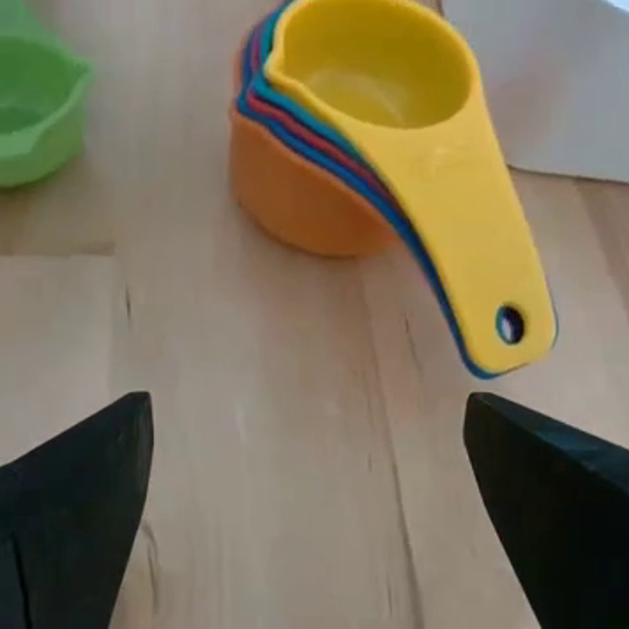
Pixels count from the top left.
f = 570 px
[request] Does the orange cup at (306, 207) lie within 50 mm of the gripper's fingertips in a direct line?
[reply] No
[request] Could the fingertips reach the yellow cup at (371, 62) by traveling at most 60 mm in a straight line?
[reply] No
